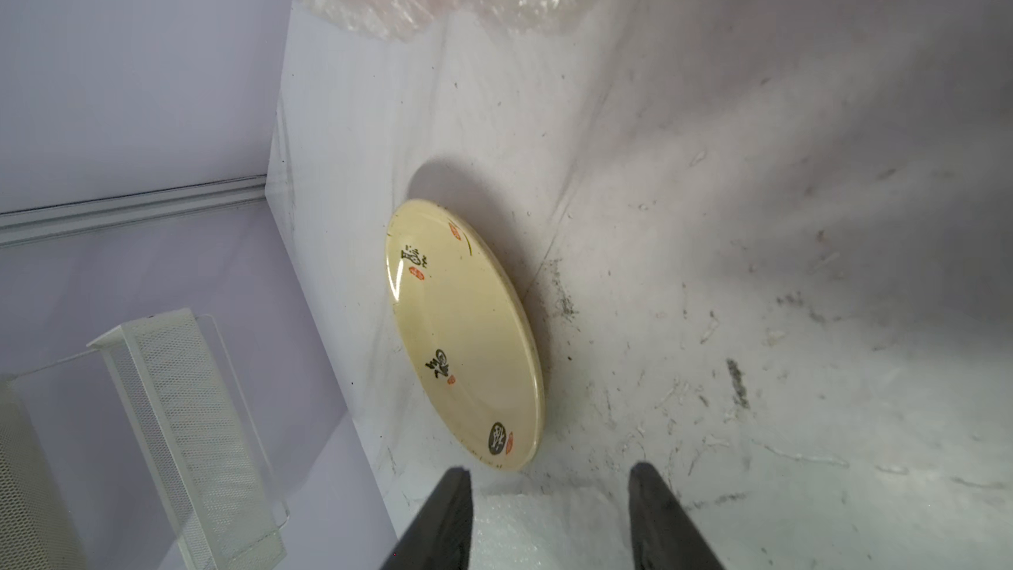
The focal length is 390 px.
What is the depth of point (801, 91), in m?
0.090
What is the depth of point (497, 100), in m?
0.169
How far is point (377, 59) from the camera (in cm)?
24.1
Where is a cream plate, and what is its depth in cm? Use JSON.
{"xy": [456, 306], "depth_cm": 25.2}
